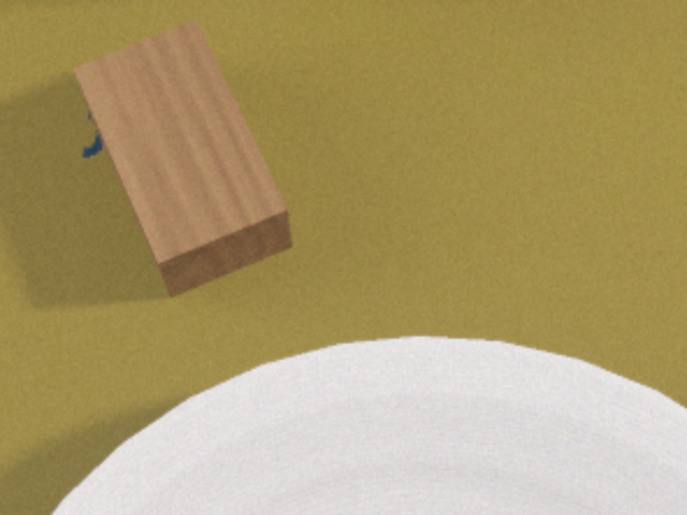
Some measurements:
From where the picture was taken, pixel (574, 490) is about 28.5 centimeters away.
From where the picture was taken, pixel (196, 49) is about 32.0 centimeters away.
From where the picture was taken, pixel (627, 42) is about 34.2 centimeters away.
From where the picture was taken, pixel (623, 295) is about 31.5 centimeters away.
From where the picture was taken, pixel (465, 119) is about 33.4 centimeters away.
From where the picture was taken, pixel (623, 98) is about 33.6 centimeters away.
